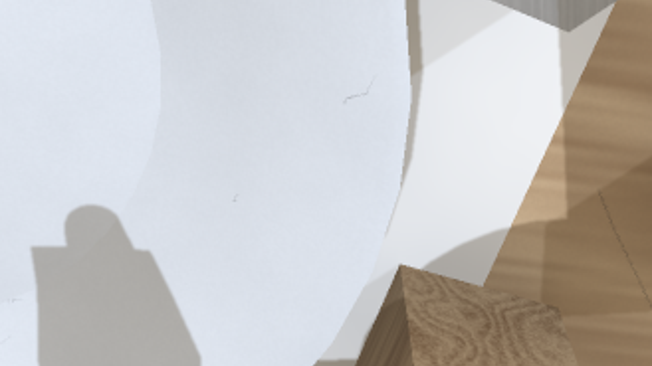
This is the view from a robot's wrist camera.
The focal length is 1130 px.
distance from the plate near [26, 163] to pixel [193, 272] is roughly 3.8 centimetres
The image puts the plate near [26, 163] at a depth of 21.3 centimetres.
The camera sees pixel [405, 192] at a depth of 22.2 centimetres.
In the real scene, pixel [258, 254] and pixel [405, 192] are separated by 3.3 centimetres, point to point.
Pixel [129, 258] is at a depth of 22.1 centimetres.
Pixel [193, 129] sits 20.7 centimetres from the camera.
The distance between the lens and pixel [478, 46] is 20.7 centimetres.
